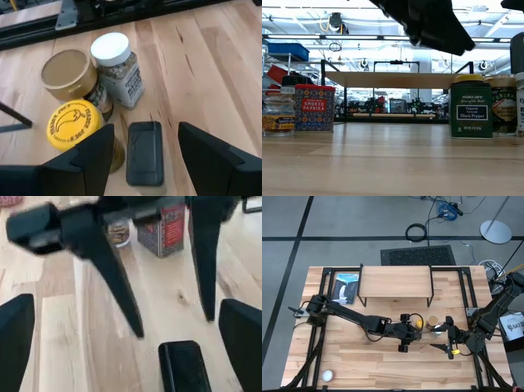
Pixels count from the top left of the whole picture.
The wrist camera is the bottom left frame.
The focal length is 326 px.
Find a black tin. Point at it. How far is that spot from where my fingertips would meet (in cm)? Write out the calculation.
Where the fingertips would meet: pixel (129, 310), depth ≈ 10.9 cm
Black tin: pixel (186, 379), depth ≈ 22.6 cm
Forward = object depth - fingertip depth = 22.6 - 10.9 = 11.7 cm
Right of the fingertips ≈ 5.1 cm
Down from the fingertips ≈ 6.8 cm
Straight-line distance = sqrt(forward^2 + right^2 + down^2) = sqrt(11.7^2 + 5.1^2 + 6.8^2) = 14.5 cm
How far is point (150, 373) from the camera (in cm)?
32.1
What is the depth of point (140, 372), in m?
0.323
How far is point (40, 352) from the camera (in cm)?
35.6
